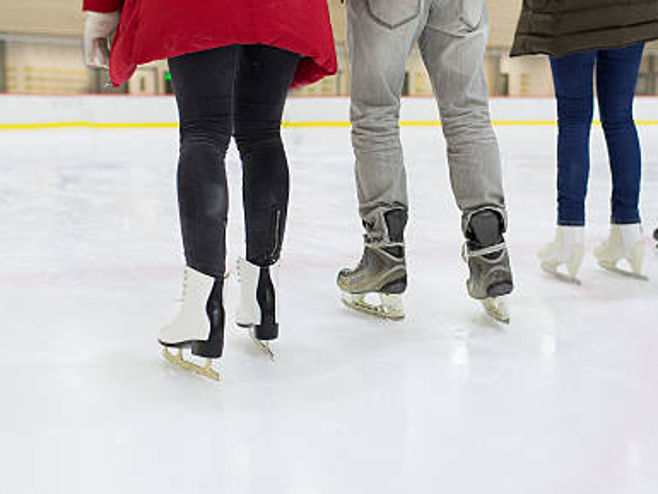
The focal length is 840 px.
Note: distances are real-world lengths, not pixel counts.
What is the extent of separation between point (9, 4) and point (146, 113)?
4.39 meters

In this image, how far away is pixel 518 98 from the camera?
42.1 ft

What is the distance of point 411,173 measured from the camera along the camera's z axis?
5024 mm

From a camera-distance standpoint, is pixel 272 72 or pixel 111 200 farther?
pixel 111 200

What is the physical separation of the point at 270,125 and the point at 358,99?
300 millimetres

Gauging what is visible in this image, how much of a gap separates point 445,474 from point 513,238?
1.79 meters

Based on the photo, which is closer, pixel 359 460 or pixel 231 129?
pixel 359 460

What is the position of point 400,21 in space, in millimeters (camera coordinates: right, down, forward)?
(133, -417, 1543)

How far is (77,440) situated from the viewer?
1104 mm

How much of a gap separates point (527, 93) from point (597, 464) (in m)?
15.4

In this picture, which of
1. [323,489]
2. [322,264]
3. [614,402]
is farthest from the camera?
[322,264]

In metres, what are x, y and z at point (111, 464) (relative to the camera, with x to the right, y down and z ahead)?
(-0.26, 0.26, 1.02)

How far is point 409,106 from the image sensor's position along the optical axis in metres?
12.0

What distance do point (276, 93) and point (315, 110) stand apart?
10614 mm

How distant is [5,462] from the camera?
1.03 m

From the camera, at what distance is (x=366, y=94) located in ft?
5.30

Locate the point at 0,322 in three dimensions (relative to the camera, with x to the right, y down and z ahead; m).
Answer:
(-0.65, 0.15, 1.72)

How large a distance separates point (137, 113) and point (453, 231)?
894 centimetres

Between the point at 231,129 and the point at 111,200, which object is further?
the point at 111,200

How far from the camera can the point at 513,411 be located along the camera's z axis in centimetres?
117

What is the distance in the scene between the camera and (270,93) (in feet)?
4.51

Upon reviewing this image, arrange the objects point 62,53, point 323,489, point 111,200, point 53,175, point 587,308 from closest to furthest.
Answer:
point 323,489
point 587,308
point 111,200
point 53,175
point 62,53

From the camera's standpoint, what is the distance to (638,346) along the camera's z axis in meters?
1.48
